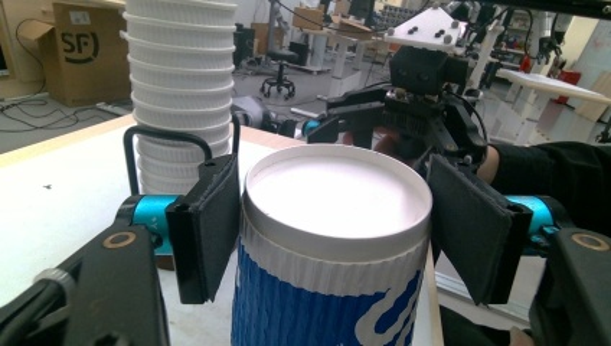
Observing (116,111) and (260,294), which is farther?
(116,111)

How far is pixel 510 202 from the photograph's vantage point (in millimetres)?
73

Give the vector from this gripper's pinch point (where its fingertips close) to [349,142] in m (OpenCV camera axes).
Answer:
(0.030, -0.036, 0.173)

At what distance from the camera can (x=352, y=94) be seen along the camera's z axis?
27.5 centimetres

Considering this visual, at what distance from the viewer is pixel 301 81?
13.184 feet

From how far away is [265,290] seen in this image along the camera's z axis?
8.5 cm

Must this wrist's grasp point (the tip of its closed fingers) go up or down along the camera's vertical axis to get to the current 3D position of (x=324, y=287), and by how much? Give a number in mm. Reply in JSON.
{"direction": "down", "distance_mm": 21}

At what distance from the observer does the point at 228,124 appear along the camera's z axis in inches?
10.53

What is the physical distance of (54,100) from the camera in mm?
2217

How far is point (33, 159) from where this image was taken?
40.5 centimetres

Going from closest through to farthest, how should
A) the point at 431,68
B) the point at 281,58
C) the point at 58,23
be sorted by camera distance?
the point at 431,68
the point at 58,23
the point at 281,58

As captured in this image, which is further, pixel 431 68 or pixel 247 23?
pixel 247 23

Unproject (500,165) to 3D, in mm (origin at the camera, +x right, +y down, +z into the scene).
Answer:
(205, -8, 327)

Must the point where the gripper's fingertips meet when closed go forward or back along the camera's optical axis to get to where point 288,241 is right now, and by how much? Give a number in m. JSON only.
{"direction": "back", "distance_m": 0.038}

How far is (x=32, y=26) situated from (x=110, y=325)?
278.7 cm

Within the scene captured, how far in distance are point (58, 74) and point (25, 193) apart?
2.322 metres

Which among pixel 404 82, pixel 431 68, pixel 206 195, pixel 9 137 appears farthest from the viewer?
pixel 9 137

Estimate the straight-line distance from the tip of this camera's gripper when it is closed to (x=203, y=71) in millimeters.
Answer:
159

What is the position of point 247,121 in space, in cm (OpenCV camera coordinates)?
(-37.5, -32.7, 200.4)

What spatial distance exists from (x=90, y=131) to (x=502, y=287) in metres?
0.603

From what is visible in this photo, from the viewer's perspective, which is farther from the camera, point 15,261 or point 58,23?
point 58,23

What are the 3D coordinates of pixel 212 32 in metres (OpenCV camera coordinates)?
(-0.065, -0.098, 0.218)

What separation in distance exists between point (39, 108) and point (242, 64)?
7.959 ft

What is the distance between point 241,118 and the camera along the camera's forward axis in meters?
1.985

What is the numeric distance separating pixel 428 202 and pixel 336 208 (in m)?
0.027

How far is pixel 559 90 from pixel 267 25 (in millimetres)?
3171

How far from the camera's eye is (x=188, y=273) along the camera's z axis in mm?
74
